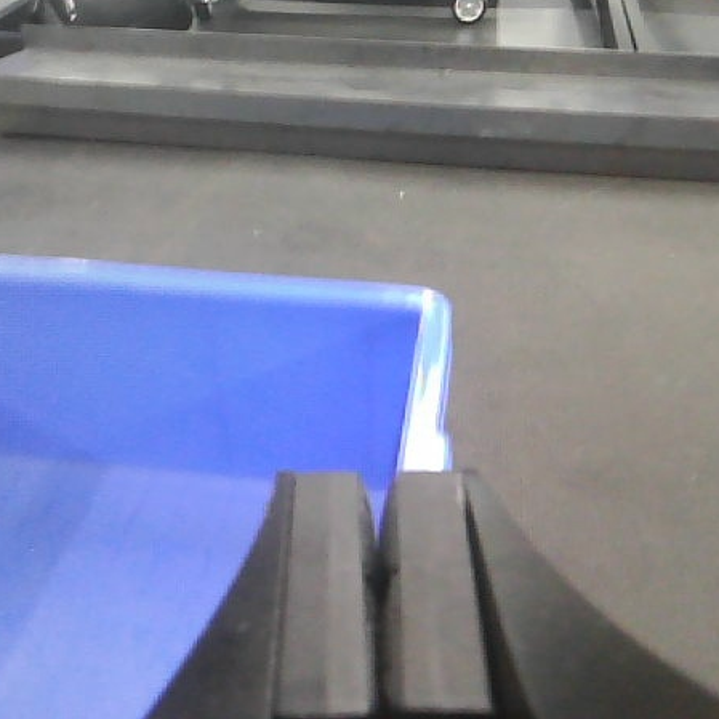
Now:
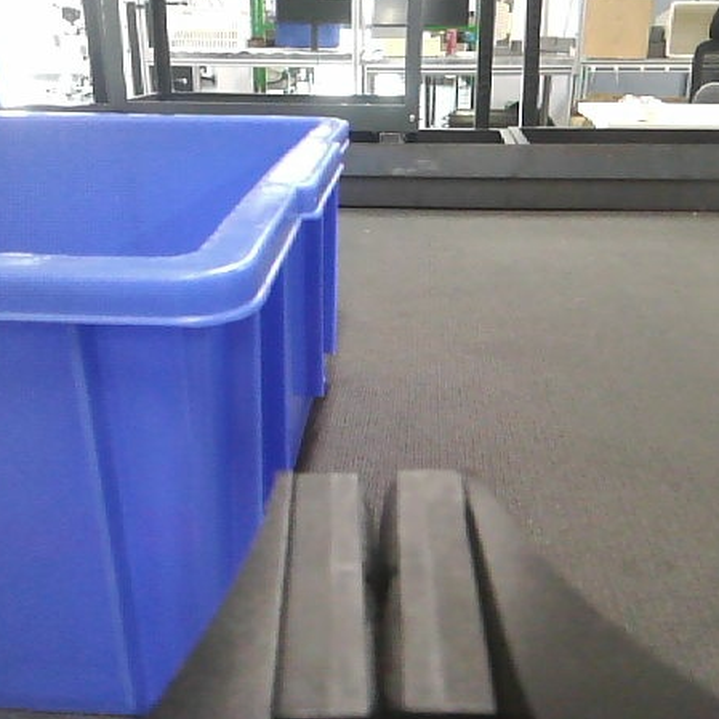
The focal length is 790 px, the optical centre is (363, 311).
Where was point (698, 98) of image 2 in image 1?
out of view
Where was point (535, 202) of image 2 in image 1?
[641, 171]
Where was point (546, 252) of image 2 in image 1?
[650, 276]
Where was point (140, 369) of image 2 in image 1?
out of view
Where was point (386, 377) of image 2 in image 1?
hidden
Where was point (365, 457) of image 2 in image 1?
hidden
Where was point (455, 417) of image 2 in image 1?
hidden
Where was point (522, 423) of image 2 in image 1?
hidden
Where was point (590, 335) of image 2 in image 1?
[691, 461]
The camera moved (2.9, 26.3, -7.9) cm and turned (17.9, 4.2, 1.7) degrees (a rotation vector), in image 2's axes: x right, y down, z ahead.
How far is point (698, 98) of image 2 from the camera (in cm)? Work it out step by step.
Match in image 1: out of view, so can't triangulate
Estimated depth ≈ 284.1 cm
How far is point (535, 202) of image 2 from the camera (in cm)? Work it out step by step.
Match in image 1: (641, 171)
Lens distortion: small
With the camera's turn undone = (641, 171) rotated by (-17.9, -4.2, -1.7) degrees = (575, 413)
Disparity in y = 413 - 202 = 211 px
Pixels from centre = 413 - 311 = 102 px
Depth = (focal length × move down - pixels from centre × move ahead) / disparity = (790 × 26.3 - 102 × (-7.9)) / 211 = (20777 - (-805.8)) / 211 = 21582.8 / 211 = 102.3 cm
